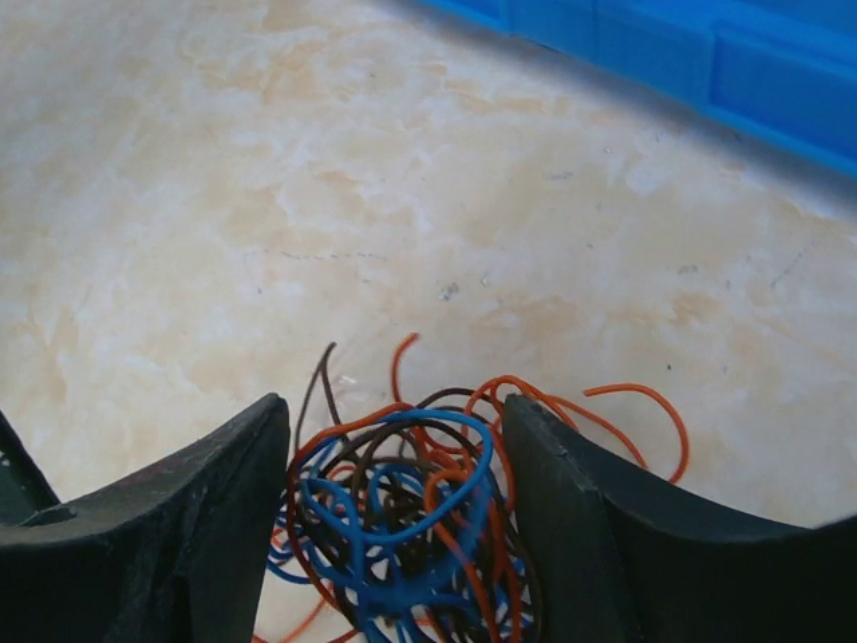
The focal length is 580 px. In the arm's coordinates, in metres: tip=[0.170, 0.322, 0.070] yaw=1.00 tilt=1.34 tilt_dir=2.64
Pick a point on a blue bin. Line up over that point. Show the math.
Blue bin: pixel (845, 77)
Where the gripper would land: (448, 457)
Gap right in the image ≈ 0.126 m
Gap up in the image ≈ 0.082 m
Image right, in the arm's axes = (cos(yaw), sin(yaw)) = (cos(1.00), sin(1.00)) = (0.540, 0.841)
Image up, in the arm's axes = (-sin(yaw), cos(yaw)) = (-0.841, 0.540)
Move = gap right × image right + gap up × image up = 0.126 × (0.540, 0.841) + 0.082 × (-0.841, 0.540) = (-0.001, 0.150) m
Target = tip + move = (0.170, 0.322) + (-0.001, 0.150) = (0.169, 0.472) m
Distance to move = √((-0.001)² + 0.150²) = 0.150 m
Lined up before the move (within 0.02 m)? 0.150 ≥ 0.02, so no
